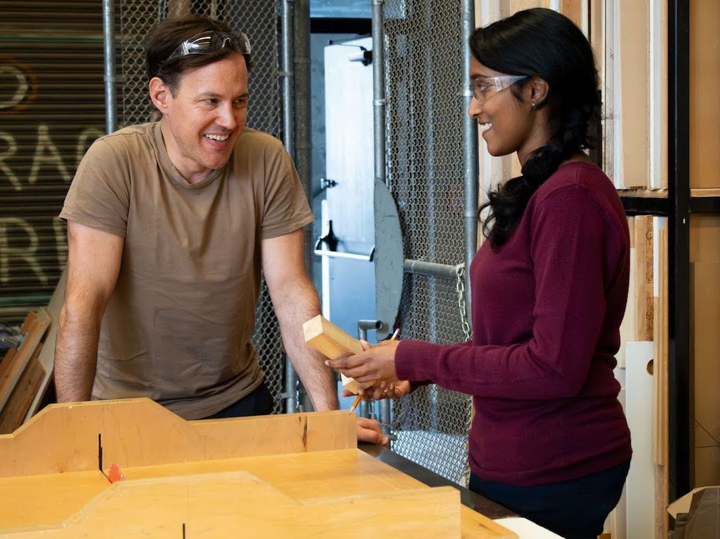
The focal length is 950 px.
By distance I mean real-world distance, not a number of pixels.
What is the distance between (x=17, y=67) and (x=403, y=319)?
2.84m

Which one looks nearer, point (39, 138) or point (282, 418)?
point (282, 418)

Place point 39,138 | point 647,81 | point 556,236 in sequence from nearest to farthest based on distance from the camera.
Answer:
point 556,236, point 647,81, point 39,138

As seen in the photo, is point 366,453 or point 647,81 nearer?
point 366,453

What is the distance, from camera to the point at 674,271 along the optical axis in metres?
4.04

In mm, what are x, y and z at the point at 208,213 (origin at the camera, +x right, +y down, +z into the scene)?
(-448, -165, 2814)

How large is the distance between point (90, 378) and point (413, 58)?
3060 millimetres

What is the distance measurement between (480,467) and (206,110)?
1271 mm

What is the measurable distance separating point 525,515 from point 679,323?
216 centimetres

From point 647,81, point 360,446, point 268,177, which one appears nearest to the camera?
point 360,446

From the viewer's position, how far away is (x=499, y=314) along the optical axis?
2165 millimetres

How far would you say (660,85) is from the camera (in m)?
4.06

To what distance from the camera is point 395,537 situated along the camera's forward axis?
1587 mm

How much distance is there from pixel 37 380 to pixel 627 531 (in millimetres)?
3073

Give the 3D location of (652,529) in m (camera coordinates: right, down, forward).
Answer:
(1.26, 1.13, 4.11)

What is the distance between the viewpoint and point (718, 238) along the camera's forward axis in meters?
4.14

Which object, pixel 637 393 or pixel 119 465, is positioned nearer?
pixel 119 465

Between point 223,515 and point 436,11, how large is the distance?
3.87 metres

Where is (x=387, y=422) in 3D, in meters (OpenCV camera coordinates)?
(0.15, 0.85, 5.27)

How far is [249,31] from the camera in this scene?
17.4 ft

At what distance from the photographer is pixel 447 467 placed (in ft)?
15.9

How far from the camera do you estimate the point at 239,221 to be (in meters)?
2.85

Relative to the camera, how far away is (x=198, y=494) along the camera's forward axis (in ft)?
4.95
